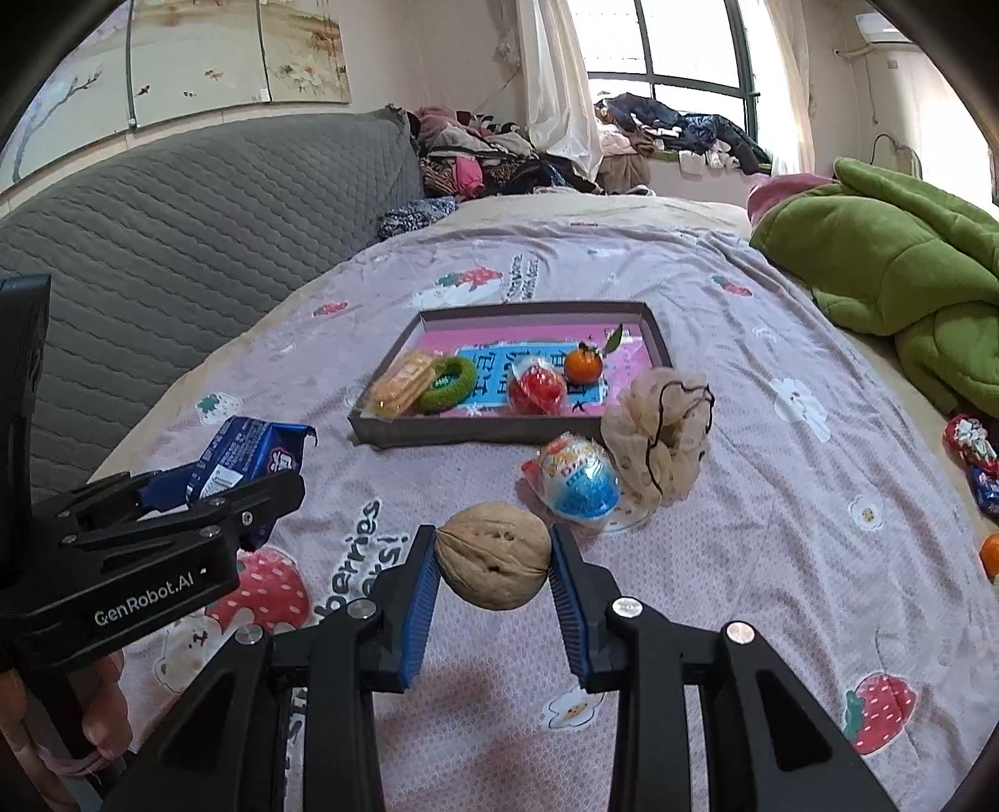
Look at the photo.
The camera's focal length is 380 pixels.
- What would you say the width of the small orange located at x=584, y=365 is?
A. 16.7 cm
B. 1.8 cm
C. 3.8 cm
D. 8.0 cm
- C
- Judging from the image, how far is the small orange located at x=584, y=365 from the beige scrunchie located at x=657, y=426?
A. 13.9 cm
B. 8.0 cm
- A
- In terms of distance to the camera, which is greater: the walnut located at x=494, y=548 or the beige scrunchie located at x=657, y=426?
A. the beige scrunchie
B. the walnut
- A
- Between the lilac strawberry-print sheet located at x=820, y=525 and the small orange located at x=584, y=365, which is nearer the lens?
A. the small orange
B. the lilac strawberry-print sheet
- B
